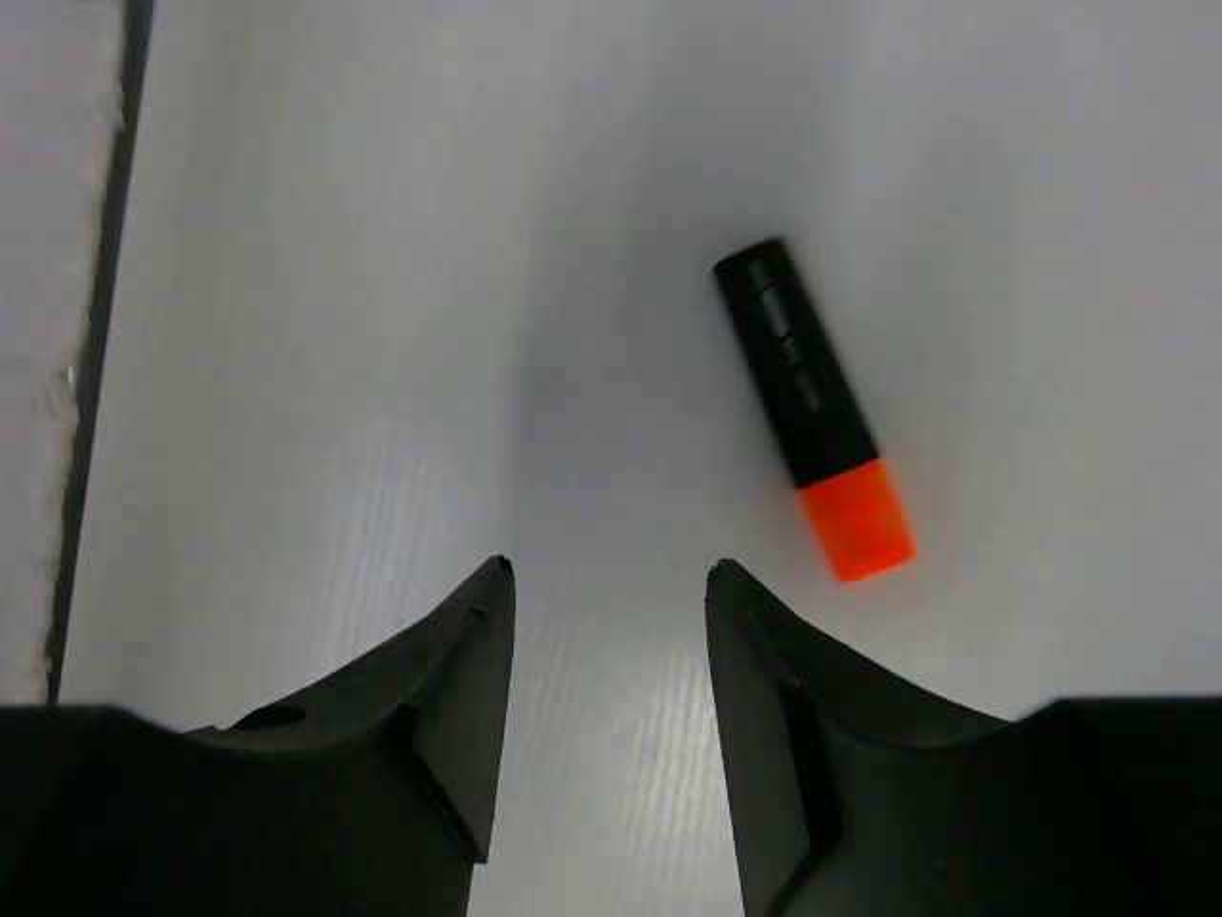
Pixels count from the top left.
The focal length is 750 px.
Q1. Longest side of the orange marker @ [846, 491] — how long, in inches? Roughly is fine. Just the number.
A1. 4

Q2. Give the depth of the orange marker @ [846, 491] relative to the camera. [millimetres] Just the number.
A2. 220

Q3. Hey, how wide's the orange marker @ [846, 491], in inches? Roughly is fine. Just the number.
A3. 1

